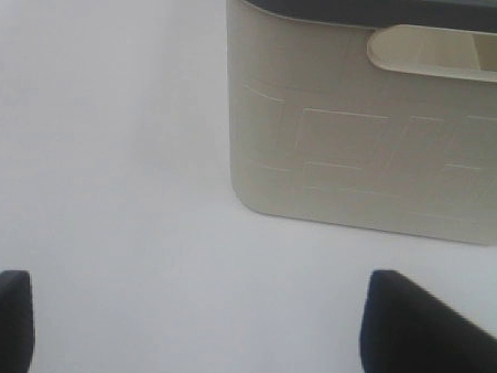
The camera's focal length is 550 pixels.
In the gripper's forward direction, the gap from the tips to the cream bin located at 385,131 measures 20.0 cm.
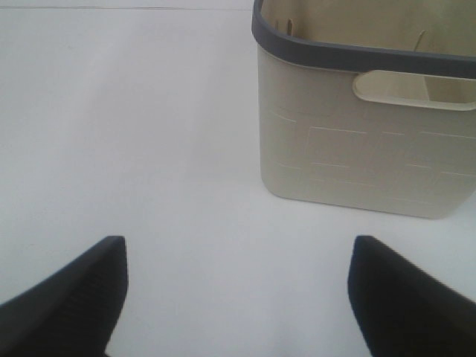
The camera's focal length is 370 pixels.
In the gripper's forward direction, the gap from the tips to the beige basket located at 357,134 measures 19.7 cm.
